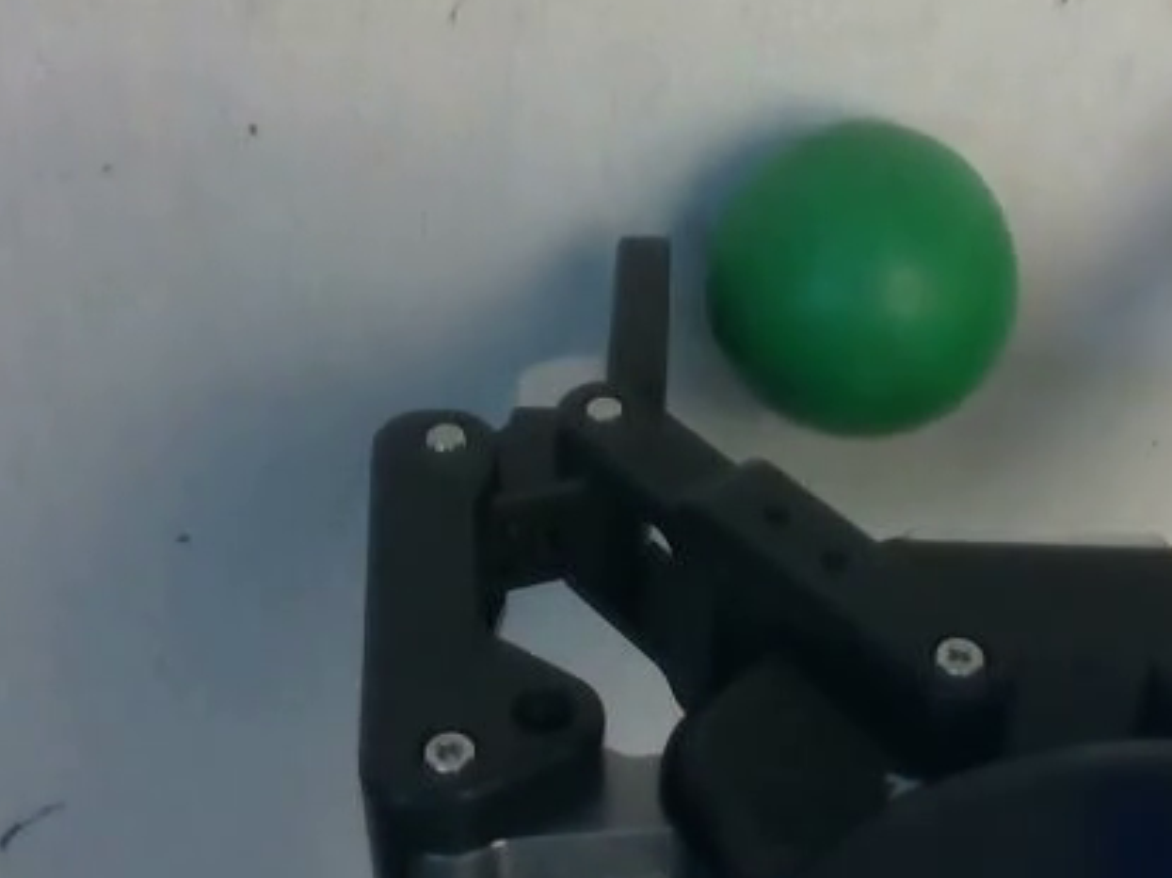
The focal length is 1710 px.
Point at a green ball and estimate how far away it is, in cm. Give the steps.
Pixel: (859, 258)
Edges: (754, 390), (972, 172)
Span in the image = √((972 − 754)² + (390 − 172)²) = 308 px
Real span ≈ 4.1 cm
Distance from the camera = focal length × real span / span in the image = 1710 × 4.1 / 308 = 22.8 cm
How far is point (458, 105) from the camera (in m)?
0.238
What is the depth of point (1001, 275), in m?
0.232
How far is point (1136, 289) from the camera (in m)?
0.275
